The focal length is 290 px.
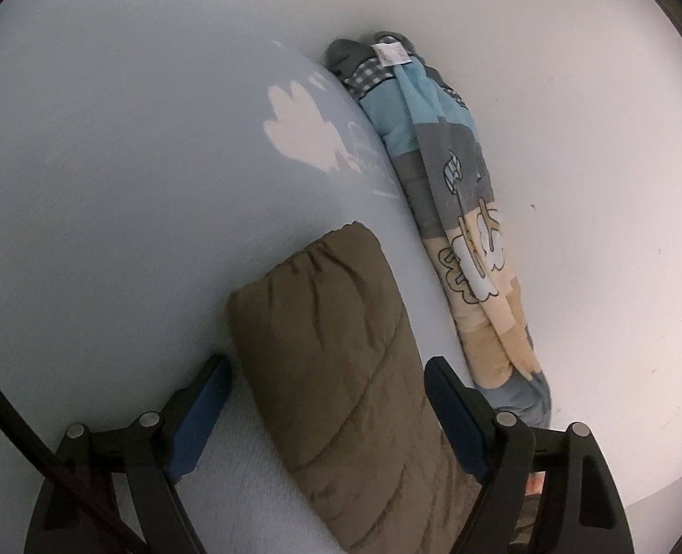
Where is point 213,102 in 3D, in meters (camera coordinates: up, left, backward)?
(0.109, 0.077, -0.141)

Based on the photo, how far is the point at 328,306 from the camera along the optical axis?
127mm

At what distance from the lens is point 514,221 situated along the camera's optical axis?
0.75 m

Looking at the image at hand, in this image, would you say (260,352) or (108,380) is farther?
(260,352)

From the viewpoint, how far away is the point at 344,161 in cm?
27.3

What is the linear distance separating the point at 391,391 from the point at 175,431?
0.11 metres

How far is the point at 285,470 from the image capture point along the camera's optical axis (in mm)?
111

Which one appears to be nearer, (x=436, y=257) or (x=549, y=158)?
(x=436, y=257)

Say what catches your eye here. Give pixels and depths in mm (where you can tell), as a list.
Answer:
- pale blue bedsheet (121, 204): 84 mm
- white wall (587, 157)
- rolled cartoon-print blanket (461, 213): 390 mm

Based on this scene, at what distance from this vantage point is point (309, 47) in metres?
0.33

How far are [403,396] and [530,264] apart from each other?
32.23 inches

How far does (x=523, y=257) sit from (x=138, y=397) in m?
0.94

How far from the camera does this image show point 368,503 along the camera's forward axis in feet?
0.39

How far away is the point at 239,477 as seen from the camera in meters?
0.09

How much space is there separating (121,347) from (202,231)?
6.3cm

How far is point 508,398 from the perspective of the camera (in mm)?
425

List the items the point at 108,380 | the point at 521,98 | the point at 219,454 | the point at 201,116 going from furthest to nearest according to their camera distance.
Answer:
the point at 521,98 → the point at 201,116 → the point at 219,454 → the point at 108,380

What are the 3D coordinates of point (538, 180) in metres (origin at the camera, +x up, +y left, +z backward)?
(0.294, -0.604, -0.689)
